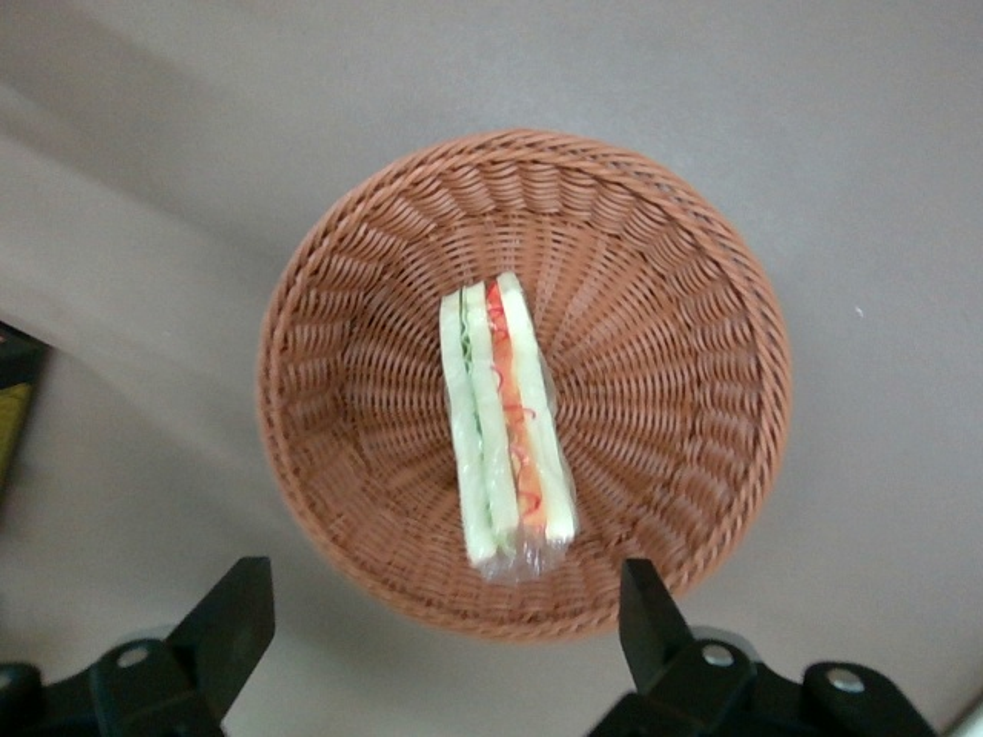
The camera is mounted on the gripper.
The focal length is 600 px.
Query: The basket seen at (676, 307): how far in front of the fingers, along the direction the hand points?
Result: 20.4cm
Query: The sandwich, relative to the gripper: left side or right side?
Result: right
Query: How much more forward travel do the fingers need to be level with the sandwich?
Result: 12.6cm
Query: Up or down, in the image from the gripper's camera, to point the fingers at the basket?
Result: up
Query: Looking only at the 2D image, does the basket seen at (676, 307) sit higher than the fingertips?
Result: yes
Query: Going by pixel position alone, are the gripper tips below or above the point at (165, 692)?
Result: above
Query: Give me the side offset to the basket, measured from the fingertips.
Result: right by 12.1cm
